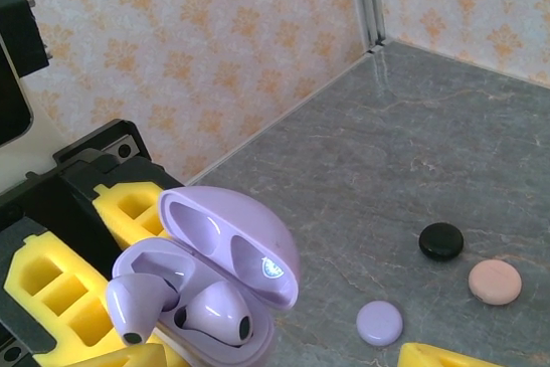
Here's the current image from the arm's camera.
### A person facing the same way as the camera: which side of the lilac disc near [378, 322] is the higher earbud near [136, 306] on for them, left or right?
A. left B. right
A

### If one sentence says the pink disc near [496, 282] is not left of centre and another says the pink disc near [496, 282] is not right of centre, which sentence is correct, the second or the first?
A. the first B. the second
A

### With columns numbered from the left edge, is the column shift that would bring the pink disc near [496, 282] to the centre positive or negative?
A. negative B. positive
A

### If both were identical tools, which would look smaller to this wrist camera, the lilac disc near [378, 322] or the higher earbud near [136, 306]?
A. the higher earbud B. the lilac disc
B

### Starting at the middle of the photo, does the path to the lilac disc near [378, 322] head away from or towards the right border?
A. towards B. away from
A

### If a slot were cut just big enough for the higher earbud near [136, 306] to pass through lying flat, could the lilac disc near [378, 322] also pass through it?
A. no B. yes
A

